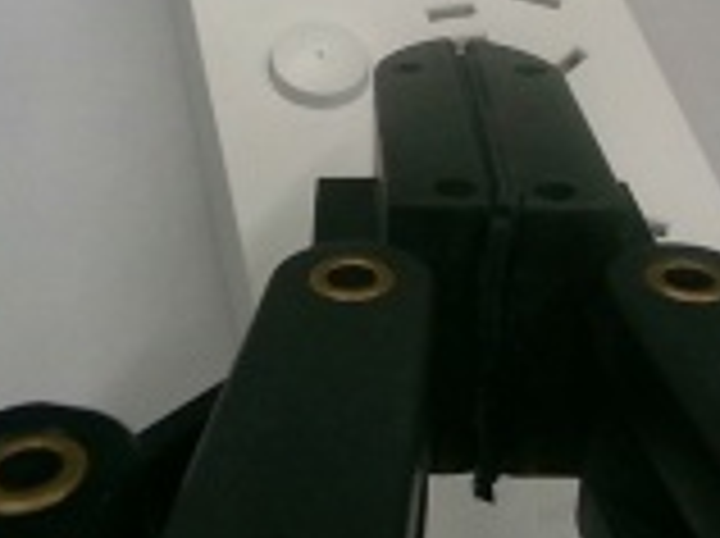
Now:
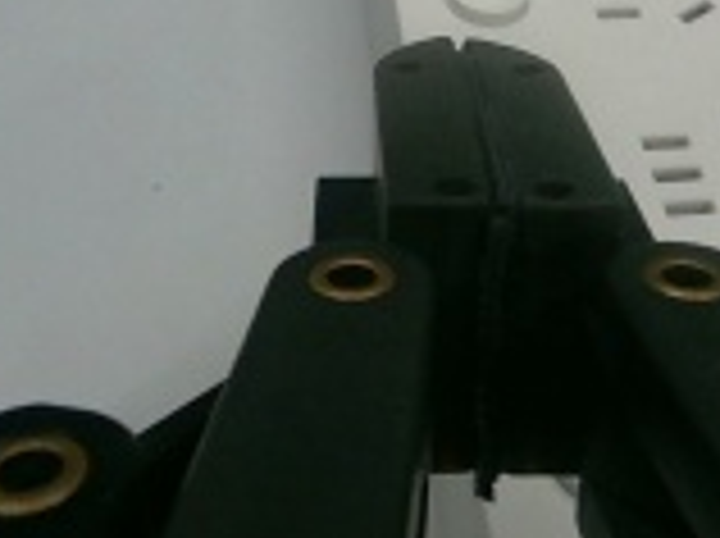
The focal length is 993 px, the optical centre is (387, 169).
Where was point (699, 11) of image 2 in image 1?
out of view
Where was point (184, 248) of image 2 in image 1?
out of view
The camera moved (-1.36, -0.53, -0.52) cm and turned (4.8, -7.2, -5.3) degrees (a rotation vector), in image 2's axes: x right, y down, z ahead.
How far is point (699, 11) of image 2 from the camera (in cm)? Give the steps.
In image 1: out of view, so can't triangulate
Depth by eye ≈ 18.3 cm
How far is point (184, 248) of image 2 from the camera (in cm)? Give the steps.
In image 1: out of view, so can't triangulate
Depth by eye ≈ 18.2 cm
